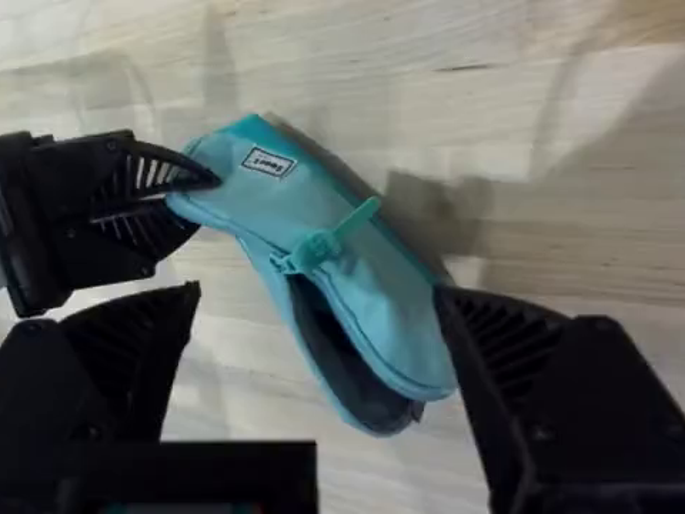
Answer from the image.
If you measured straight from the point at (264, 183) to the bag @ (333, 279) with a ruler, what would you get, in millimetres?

79 mm

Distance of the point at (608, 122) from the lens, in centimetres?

28.7 cm

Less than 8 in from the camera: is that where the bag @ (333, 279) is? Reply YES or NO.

NO

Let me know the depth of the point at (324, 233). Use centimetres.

29.1 cm

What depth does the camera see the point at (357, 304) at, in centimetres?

29.5 cm

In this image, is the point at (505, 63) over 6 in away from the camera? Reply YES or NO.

YES

